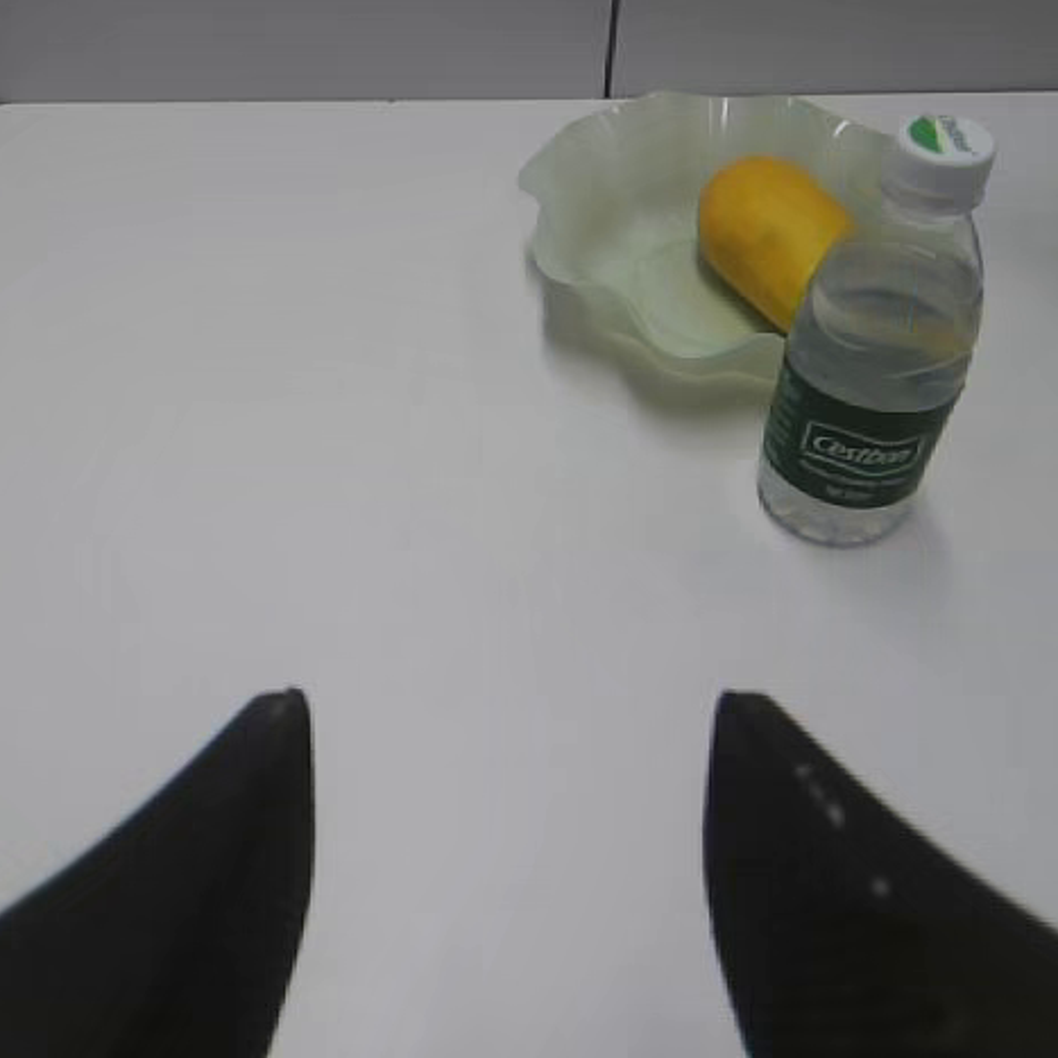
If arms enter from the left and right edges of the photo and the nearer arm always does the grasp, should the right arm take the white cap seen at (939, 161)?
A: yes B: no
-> A
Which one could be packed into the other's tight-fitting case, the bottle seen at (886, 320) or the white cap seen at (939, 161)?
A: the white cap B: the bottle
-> A
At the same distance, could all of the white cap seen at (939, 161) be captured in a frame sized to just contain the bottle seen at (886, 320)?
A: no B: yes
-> B
